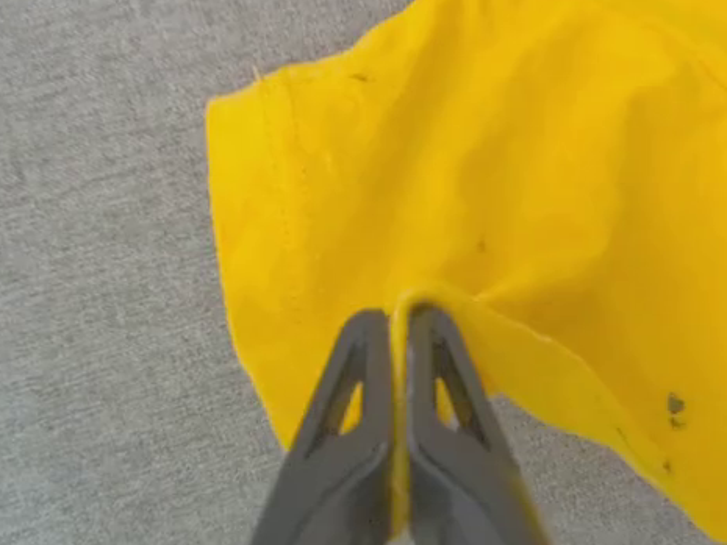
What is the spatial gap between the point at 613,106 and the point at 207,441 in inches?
4.44

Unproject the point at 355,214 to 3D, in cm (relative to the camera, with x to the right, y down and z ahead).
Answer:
(-0.2, -1.2, 15.4)

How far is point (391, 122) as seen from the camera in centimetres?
15.8

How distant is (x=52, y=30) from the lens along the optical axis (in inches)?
6.71

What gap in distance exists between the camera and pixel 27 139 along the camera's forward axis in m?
0.17

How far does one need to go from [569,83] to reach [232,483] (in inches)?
4.44

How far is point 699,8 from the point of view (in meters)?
0.17

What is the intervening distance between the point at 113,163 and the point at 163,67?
0.92 inches

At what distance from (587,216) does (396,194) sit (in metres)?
0.04

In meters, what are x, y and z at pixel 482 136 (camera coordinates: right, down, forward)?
(0.025, -0.029, 0.161)

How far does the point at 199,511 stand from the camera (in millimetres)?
170

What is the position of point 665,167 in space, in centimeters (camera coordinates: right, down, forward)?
(6.8, -2.3, 16.8)

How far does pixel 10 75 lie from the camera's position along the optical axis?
16.9 centimetres

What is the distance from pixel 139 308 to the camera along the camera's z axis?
169 mm

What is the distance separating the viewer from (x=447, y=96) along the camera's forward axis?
16.3 cm

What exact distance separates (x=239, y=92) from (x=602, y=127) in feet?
0.25

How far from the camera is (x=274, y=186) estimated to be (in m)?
0.15
